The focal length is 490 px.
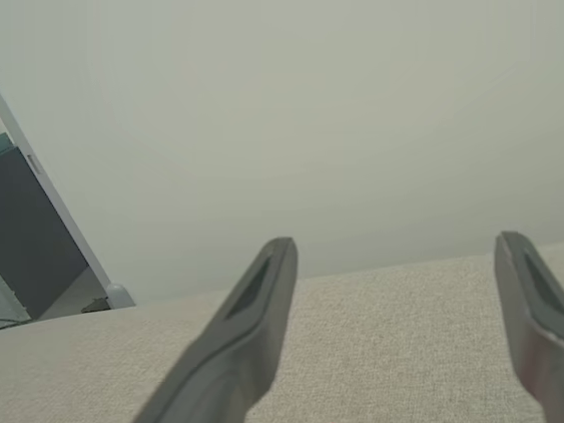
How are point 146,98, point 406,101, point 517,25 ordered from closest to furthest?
point 517,25, point 406,101, point 146,98

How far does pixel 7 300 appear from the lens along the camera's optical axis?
129.3cm

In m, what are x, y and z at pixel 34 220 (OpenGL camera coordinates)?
(-0.604, -0.015, -1.371)

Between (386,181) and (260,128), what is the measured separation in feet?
0.61

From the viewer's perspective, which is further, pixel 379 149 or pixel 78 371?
pixel 379 149

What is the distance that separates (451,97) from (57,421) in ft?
1.64

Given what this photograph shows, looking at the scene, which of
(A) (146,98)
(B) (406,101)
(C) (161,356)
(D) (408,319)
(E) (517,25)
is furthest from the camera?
(A) (146,98)

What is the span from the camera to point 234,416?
7.8 centimetres

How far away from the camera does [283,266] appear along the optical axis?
99 millimetres

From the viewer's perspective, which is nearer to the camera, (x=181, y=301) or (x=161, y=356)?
(x=161, y=356)

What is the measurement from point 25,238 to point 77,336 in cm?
90.2

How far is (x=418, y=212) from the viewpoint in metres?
0.68

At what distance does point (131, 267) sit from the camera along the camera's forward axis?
0.88 metres

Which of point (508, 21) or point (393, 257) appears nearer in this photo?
point (508, 21)

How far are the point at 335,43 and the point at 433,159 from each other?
0.653 feet

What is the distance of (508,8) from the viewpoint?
1.662 ft

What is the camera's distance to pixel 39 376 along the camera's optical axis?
1.600ft

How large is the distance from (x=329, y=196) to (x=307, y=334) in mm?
359

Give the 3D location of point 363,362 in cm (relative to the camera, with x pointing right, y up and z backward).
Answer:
(5.2, -9.5, -31.9)

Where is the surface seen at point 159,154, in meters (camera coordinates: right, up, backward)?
(-0.172, 0.083, -0.751)

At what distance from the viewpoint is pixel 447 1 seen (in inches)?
20.62

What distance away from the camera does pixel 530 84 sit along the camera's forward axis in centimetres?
54.2

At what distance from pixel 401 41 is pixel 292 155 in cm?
22.1
